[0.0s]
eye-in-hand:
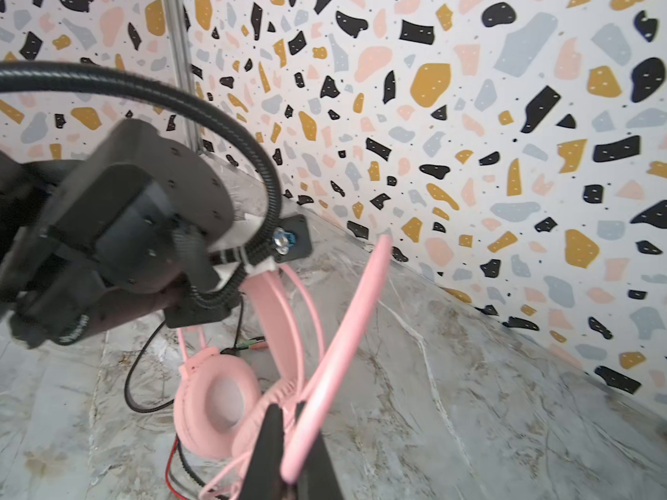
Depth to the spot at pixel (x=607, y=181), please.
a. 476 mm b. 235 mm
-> a
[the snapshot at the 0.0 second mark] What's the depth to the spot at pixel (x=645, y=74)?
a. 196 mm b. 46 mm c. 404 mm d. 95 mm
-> c
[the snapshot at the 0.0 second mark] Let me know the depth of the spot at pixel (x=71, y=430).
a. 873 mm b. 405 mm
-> b
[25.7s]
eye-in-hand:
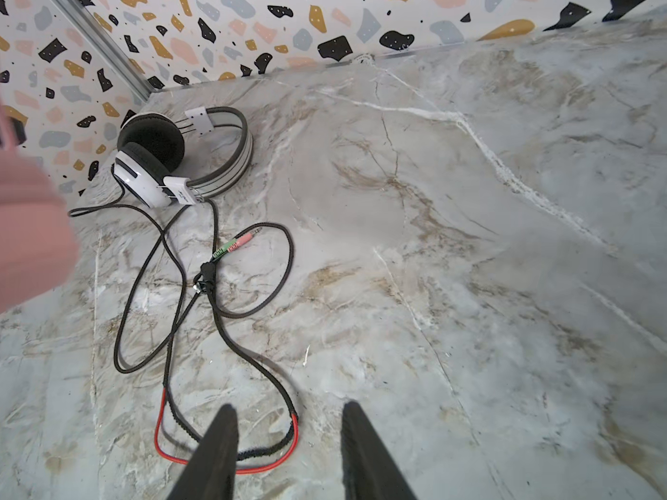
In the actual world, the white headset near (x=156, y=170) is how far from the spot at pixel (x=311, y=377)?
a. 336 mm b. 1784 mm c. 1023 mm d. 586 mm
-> a
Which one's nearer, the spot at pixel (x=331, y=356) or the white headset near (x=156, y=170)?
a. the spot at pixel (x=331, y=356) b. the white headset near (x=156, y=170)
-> a
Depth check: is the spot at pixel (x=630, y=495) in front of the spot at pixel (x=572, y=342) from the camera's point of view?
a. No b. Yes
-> b
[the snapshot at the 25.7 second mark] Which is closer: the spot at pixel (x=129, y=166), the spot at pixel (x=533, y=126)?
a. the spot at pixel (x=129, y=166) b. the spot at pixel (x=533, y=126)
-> b
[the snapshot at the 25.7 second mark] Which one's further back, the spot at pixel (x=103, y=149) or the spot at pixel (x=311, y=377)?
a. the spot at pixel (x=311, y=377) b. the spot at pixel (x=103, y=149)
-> b
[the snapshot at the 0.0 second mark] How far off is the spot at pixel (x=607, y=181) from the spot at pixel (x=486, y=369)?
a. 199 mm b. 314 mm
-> b
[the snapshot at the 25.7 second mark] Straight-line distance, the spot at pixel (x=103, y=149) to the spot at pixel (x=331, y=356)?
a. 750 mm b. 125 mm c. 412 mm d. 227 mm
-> a
